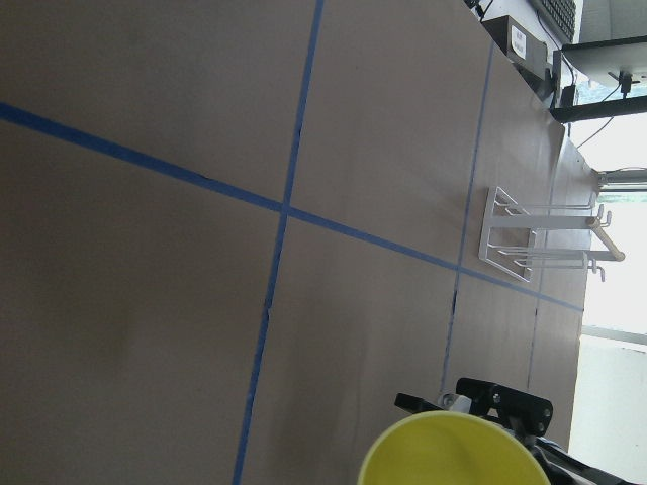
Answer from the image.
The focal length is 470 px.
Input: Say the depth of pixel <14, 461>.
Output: I'd estimate 311 millimetres.
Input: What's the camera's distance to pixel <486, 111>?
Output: 804 millimetres or so.
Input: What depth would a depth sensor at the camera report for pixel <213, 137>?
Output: It's about 409 millimetres away.
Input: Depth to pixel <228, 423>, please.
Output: 439 millimetres from the camera.
